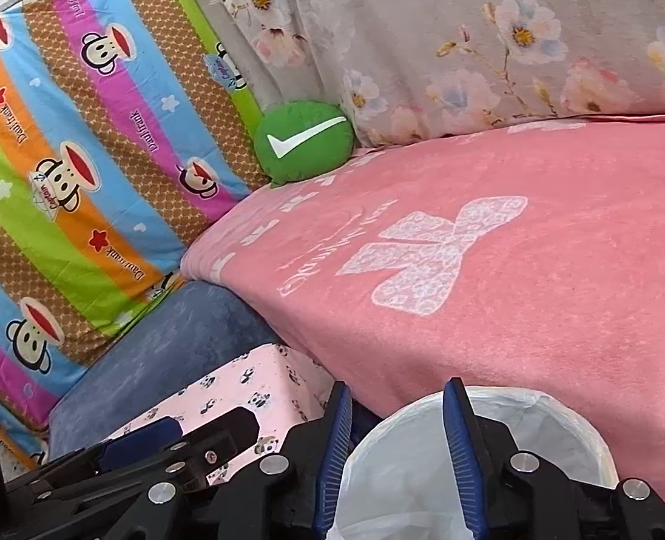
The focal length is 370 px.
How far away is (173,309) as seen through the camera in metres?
1.03

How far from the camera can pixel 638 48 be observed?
44.6cm

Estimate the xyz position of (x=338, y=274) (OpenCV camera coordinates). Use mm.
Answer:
(9, 7, 563)

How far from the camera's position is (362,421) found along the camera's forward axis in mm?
628

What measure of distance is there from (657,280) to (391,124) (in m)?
0.97

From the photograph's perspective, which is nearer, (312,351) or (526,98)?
(312,351)

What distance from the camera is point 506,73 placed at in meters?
0.72

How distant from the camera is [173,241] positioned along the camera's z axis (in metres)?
1.15

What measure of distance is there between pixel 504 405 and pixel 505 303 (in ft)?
0.36

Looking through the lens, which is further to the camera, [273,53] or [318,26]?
[273,53]

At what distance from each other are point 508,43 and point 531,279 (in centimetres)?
62.0

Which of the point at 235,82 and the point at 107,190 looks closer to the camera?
the point at 107,190

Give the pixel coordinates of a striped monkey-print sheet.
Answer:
(60, 156)

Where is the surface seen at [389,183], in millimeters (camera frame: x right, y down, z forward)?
(123, -195, 823)

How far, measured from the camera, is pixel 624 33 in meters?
0.45

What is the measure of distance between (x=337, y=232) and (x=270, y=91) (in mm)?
826

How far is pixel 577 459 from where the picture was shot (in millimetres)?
236

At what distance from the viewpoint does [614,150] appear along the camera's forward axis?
1.602ft
